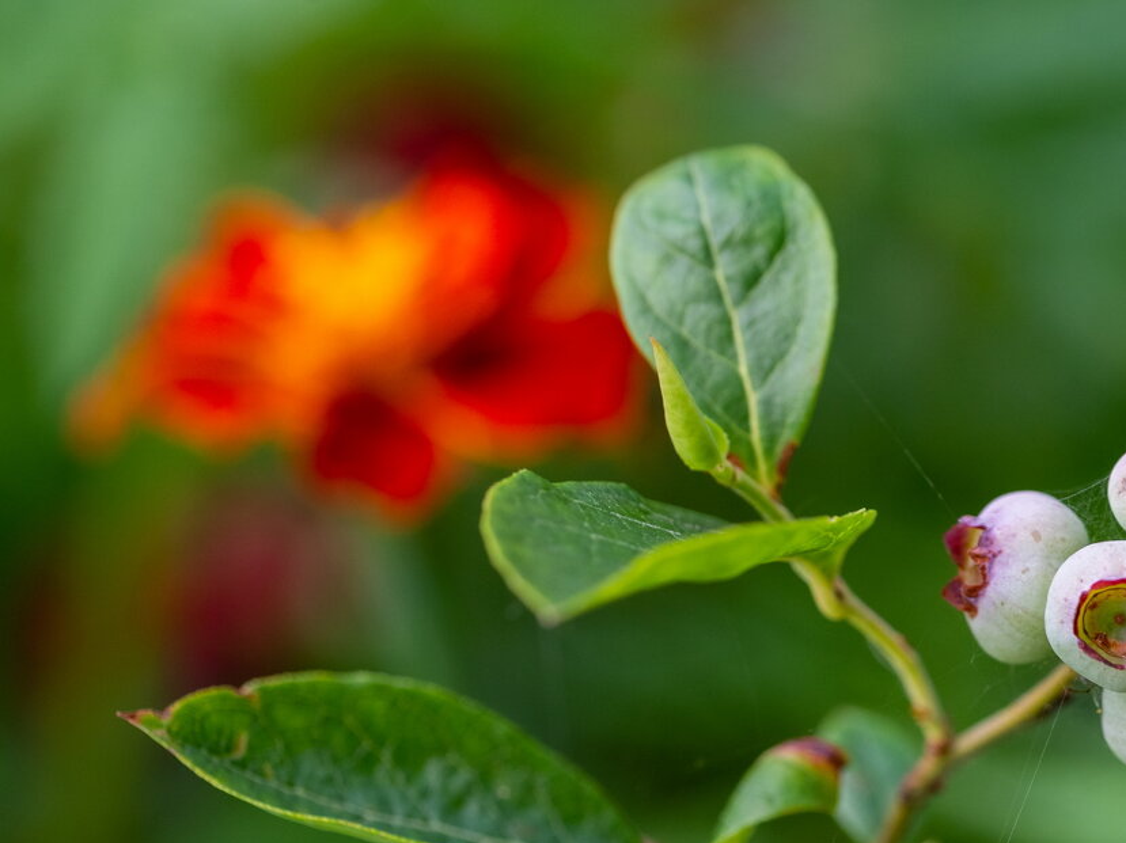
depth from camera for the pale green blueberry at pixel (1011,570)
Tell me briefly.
14.1 centimeters, roughly.
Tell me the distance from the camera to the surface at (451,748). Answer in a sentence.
It's 16.2 centimeters away.
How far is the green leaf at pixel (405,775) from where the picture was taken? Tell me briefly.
Roughly 15.9 centimeters.
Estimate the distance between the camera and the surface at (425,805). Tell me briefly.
Approximately 15.9 centimeters.
